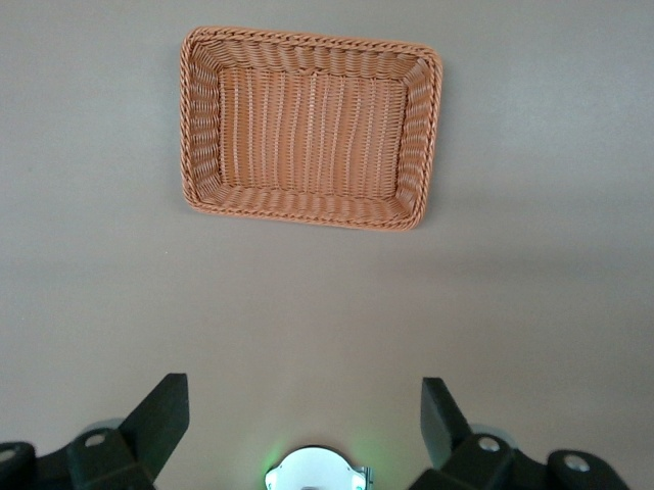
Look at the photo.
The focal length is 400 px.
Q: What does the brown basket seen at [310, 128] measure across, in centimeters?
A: Best guess: 24.3 cm.
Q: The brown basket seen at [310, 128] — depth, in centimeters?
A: It's 58.7 cm away.
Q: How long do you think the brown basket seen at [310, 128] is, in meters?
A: About 0.343 m, I think.
